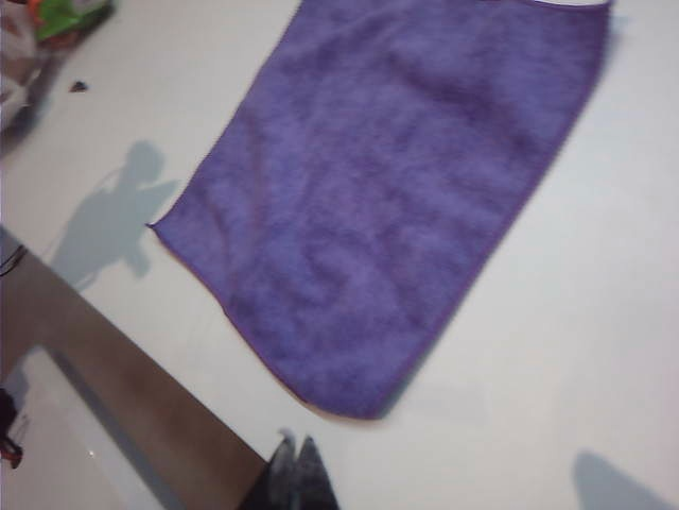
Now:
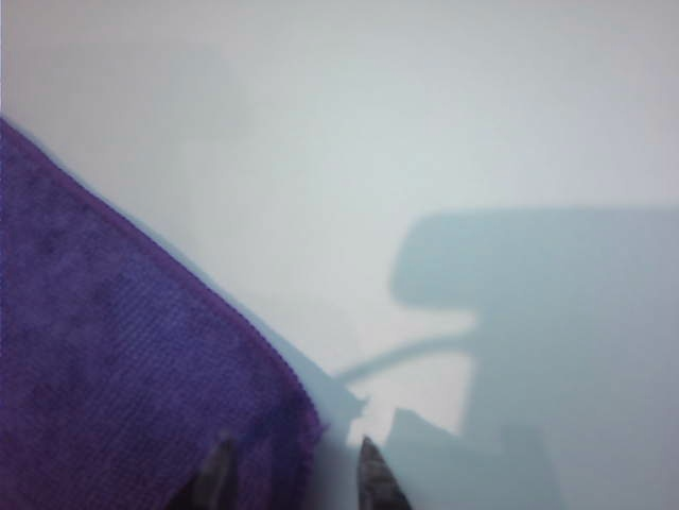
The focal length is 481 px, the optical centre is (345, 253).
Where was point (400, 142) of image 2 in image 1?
out of view
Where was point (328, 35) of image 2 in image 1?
out of view
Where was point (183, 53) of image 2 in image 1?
out of view
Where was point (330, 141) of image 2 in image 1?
out of view
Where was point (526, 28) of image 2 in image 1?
out of view
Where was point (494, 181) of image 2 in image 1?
out of view
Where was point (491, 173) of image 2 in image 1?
out of view
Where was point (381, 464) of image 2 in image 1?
on the gripper
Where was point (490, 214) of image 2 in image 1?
out of view
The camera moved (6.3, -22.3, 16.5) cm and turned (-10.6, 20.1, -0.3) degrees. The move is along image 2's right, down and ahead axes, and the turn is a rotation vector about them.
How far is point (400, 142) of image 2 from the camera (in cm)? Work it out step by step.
In image 1: out of view, so can't triangulate
Estimated depth ≈ 13.7 cm
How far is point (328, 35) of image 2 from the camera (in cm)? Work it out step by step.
In image 1: out of view, so can't triangulate
Estimated depth ≈ 15.0 cm
